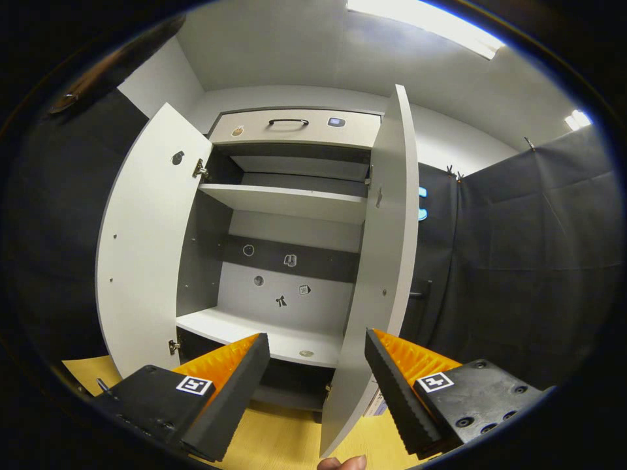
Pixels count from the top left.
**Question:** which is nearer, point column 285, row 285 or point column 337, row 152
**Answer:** Point column 337, row 152.

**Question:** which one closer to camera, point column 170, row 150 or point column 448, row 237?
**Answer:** I'd say point column 170, row 150.

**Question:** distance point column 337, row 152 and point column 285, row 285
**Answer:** The distance is about 53.8 centimetres.

